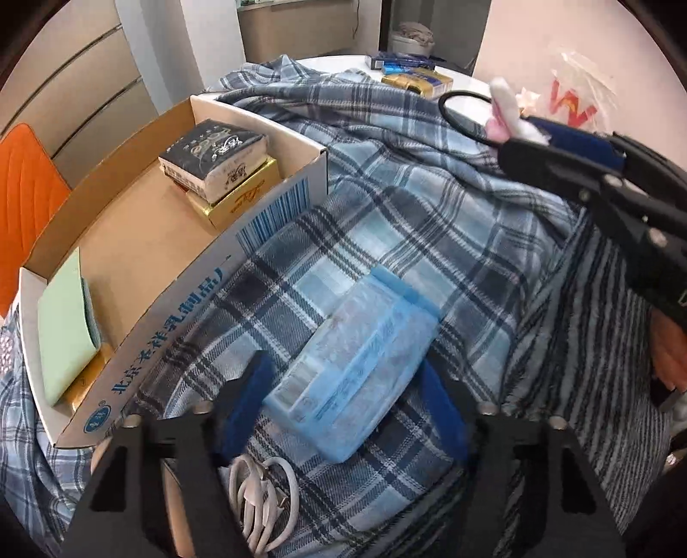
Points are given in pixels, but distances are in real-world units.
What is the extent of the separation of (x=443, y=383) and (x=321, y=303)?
7.4cm

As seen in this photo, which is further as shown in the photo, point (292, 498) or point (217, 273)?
point (217, 273)

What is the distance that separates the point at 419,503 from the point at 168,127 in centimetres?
33.5

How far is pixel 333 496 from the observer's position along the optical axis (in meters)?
0.095

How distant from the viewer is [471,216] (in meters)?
0.152

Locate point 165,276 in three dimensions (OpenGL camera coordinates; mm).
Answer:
(-114, 6, -143)

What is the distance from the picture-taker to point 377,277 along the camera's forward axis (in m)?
0.116

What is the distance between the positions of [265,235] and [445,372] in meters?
0.107

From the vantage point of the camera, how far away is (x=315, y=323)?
0.132m

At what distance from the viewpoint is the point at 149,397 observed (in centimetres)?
10.9

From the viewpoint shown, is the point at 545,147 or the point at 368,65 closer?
the point at 545,147

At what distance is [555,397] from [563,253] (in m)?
0.114

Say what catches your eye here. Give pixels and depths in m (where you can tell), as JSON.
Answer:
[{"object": "white cable", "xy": [266, 493]}, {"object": "plaid shirt", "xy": [386, 206], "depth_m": 0.154}, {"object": "blue tissue pack", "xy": [356, 368], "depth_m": 0.098}]

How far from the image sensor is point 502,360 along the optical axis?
114 millimetres

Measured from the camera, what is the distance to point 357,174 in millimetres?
172

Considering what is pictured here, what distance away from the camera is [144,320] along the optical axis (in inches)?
3.62

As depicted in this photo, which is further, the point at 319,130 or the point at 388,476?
the point at 319,130

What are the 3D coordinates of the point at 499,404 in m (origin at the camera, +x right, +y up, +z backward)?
(0.073, -0.055, -0.098)
